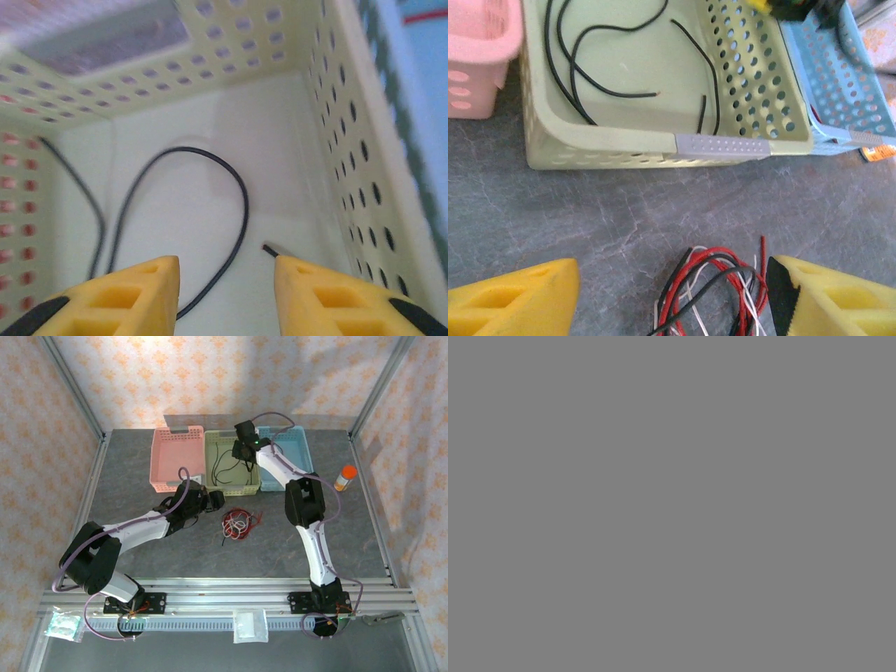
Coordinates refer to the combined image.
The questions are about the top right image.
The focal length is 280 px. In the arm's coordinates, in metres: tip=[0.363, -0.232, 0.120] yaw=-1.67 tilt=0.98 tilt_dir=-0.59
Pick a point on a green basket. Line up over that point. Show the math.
Green basket: pixel (749, 77)
Going straight down, the gripper lands at: (578, 273)
Error right in the image ≈ 0.129 m
Error up in the image ≈ 0.177 m
Image right, in the arm's axes = (cos(yaw), sin(yaw)) = (cos(-1.67), sin(-1.67)) = (-0.099, -0.995)
Image up, in the arm's axes = (-sin(yaw), cos(yaw)) = (0.995, -0.099)
Move = error right × image right + error up × image up = 0.129 × (-0.099, -0.995) + 0.177 × (0.995, -0.099) = (0.163, -0.146) m
Goal = tip + move = (0.363, -0.232) + (0.163, -0.146) = (0.526, -0.378) m
Distance to move = √(0.163² + (-0.146)²) = 0.219 m
Lined up already (within 0.02 m)? 0.219 ≥ 0.02, so no
